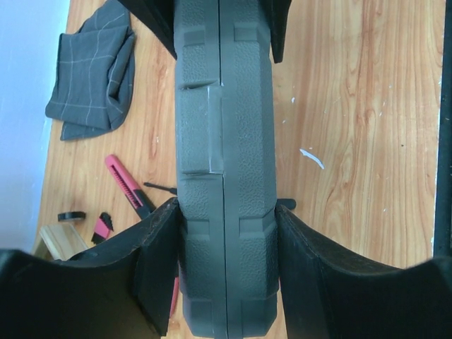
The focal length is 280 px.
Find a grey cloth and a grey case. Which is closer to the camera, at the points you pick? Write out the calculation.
Grey cloth: at (92, 95), depth ≈ 50.1 cm
Grey case: at (224, 134), depth ≈ 12.1 cm
Comparison: 12.1 < 50.1
Answer: grey case
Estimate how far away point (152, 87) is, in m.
0.448
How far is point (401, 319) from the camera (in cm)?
4.0
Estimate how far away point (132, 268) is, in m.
0.065
